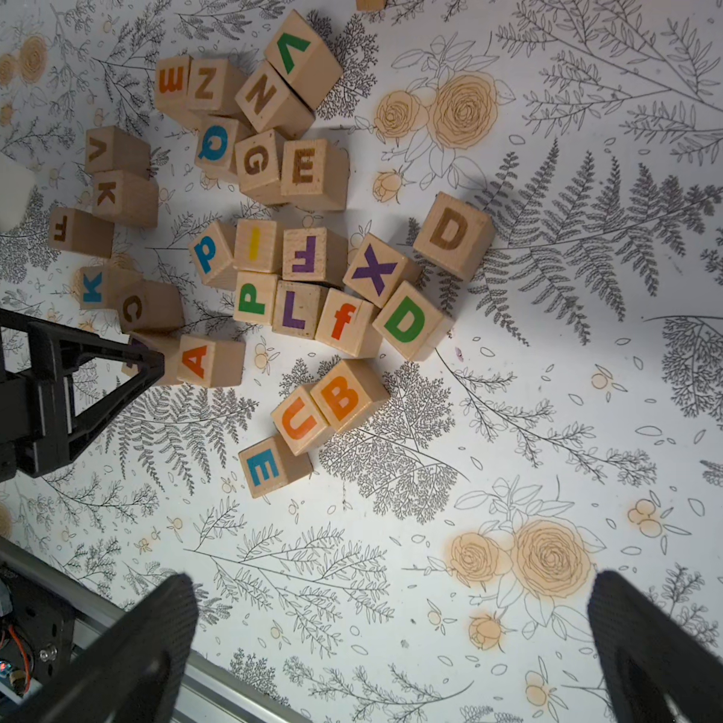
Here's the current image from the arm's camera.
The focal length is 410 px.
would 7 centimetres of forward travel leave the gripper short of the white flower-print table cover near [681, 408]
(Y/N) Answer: Y
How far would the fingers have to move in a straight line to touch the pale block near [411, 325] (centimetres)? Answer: 13.9
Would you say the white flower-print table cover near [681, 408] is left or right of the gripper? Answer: right
